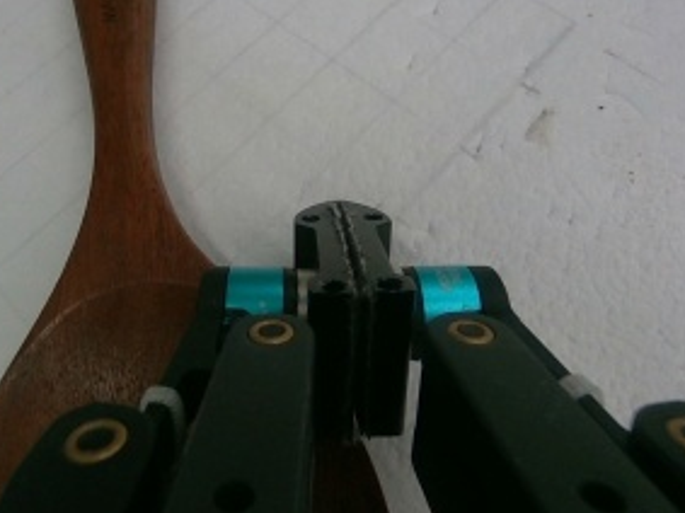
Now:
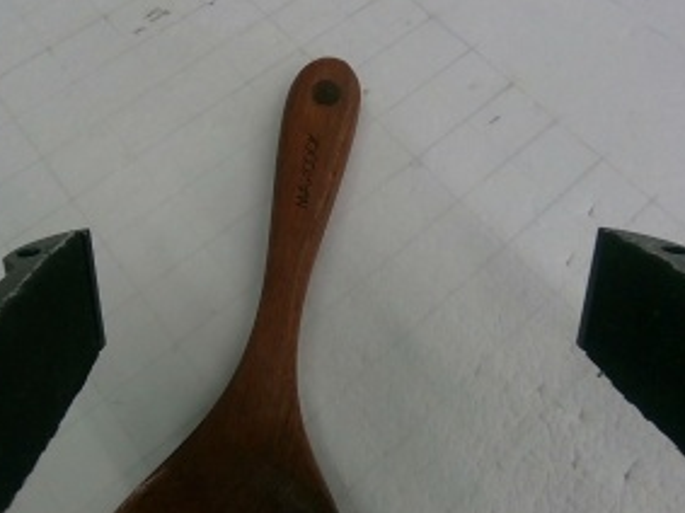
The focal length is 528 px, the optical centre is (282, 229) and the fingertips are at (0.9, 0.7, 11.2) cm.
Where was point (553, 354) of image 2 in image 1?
[392, 167]
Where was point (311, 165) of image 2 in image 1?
out of view
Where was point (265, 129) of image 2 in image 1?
out of view
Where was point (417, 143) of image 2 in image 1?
out of view
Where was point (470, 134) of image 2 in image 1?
out of view
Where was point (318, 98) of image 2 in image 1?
out of view
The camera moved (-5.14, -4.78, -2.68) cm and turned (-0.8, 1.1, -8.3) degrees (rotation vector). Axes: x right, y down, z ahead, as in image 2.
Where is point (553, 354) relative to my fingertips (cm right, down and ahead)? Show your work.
In image 1: (392, 167)
Lens distortion: small
Corrected for the turn = (392, 167) rotated by (0.8, -1.1, 8.3) degrees = (390, 176)
Disparity in y = 176 - 354 = -178 px
Pixels from centre = 176 - 229 = -53 px
Depth = (focal length × move down - pixels from centre × move ahead) / disparity = (528 × (-4.78) - (-53) × (-2.68)) / (-178) = (-2523.84 - 142.04) / (-178) = -2665.88 / (-178) = 15.0 cm
Right of the camera = (x - centre x) × depth / focal length = (553 - 282) × 15.0 / 528 = 7.7 cm
Down from the camera = (y - centre y) × depth / focal length = (354 - 229) × 15.0 / 528 = 3.6 cm
Offset = (right, down, depth) - fingertips = (7.7, 3.6, 15.0) - (0.9, 0.7, 11.2) = (6.8, 2.9, 3.8) cm
Would the fingertips close on that exact spot? no
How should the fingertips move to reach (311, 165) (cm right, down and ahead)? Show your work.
In image 1: out of view, so can't triangulate
Depth ≈ 15.6 cm
Right of the camera = (x - centre x) × depth / focal length = (311 - 282) × 15.6 / 528 = 0.9 cm
Down from the camera = (y - centre y) × depth / focal length = (165 - 229) × 15.6 / 528 = -1.9 cm
Offset = (right, down, depth) - fingertips = (0.9, -1.9, 15.6) - (0.9, 0.7, 11.2) = (0.0, -2.6, 4.4) cm
Would the fingertips close on that exact spot? no
